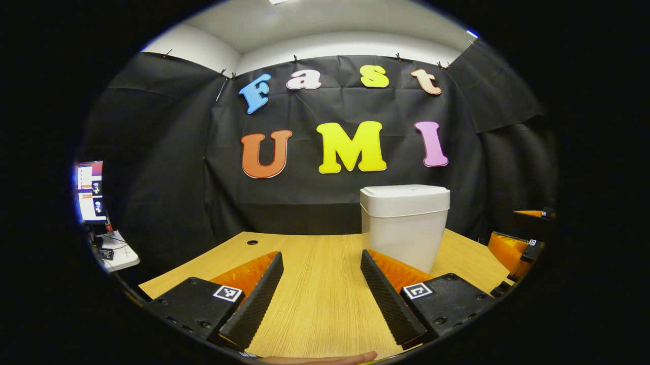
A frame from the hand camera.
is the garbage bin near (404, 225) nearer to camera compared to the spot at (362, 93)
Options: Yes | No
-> Yes
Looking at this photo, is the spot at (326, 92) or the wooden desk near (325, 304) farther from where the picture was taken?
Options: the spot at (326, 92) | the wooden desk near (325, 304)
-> the spot at (326, 92)
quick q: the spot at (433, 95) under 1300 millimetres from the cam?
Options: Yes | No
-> Yes
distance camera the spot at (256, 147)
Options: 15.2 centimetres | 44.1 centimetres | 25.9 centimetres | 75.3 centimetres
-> 75.3 centimetres
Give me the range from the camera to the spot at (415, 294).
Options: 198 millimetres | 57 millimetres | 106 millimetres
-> 57 millimetres
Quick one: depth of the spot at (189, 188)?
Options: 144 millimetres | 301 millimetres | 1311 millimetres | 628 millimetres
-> 628 millimetres
